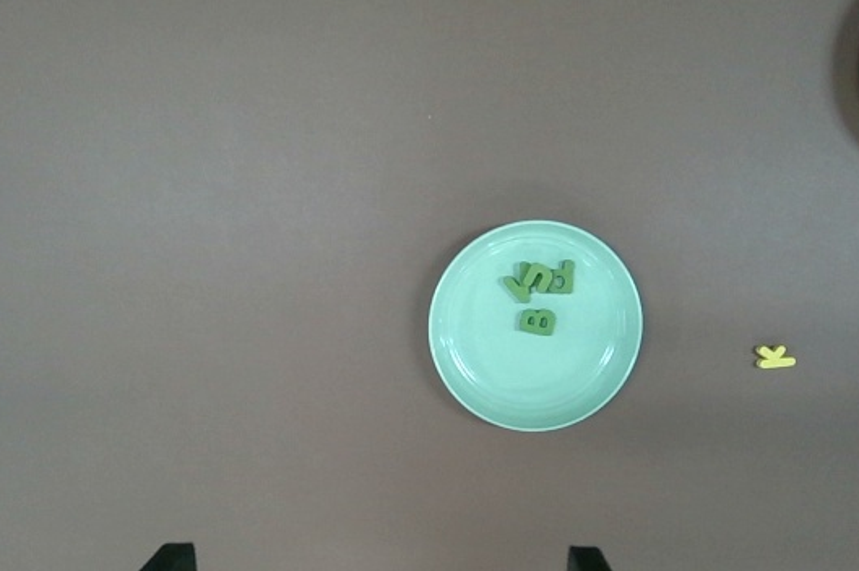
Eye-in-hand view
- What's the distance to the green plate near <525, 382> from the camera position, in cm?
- Maybe 61.9 centimetres.
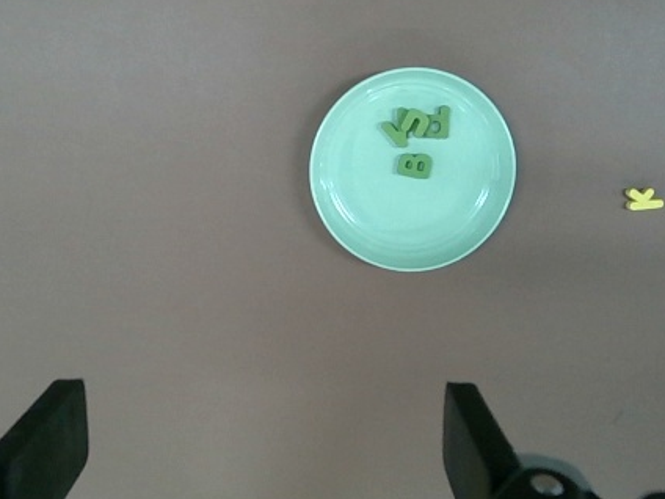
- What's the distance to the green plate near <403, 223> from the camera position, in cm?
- Maybe 61.9 centimetres.
